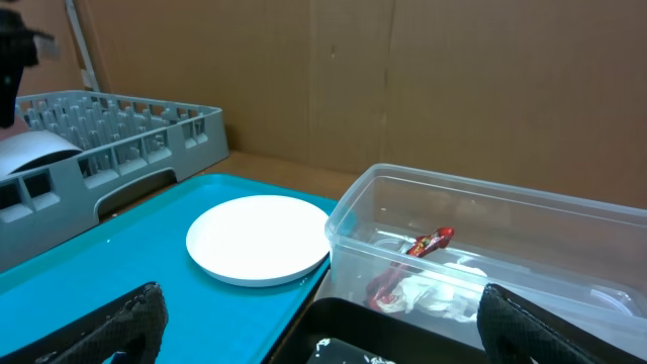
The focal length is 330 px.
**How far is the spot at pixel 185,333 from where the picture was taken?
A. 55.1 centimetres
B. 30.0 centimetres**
B

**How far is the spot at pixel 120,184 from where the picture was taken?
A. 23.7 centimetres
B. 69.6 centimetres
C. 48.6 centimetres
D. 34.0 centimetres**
C

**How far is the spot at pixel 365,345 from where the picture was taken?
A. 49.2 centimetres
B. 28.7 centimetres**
B

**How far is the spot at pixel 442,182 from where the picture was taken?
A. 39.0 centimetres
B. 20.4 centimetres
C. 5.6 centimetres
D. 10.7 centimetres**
A

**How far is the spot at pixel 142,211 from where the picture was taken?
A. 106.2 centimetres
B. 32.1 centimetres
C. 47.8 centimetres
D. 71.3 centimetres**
C

